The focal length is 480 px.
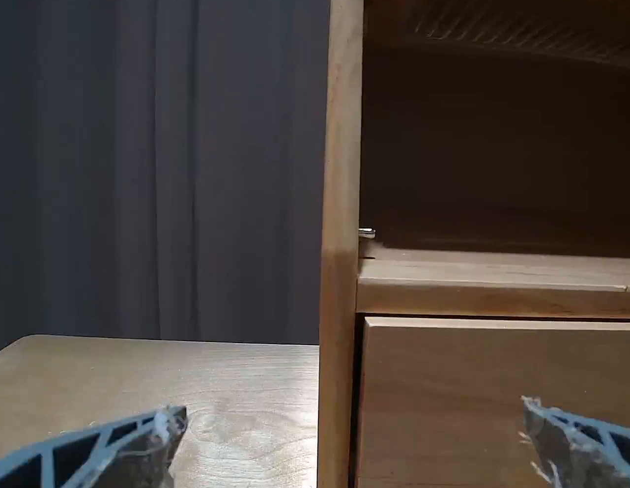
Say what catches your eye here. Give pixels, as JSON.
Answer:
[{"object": "ribbed window", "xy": [608, 15]}]

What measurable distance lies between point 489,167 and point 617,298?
1.221ft

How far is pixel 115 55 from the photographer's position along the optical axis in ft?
3.164

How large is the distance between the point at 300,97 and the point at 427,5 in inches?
27.29

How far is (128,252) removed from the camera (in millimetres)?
1013

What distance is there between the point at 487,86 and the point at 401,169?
0.429 ft

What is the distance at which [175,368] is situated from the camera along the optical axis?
1.641 ft

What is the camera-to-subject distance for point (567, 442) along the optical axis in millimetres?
81

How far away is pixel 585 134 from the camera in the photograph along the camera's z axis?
52.0 cm

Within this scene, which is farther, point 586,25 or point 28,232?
point 28,232

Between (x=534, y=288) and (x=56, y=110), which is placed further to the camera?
(x=56, y=110)

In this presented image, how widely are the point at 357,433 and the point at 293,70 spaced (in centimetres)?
89.8

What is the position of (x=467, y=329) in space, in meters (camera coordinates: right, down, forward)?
(0.058, 0.032, 0.177)

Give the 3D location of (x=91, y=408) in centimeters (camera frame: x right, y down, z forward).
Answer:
(-19.9, 14.2, 41.3)

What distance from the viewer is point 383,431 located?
0.186 m

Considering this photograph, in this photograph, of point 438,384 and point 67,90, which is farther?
point 67,90

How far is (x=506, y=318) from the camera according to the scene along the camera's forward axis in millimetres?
183

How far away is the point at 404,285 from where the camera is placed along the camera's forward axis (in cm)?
18.5
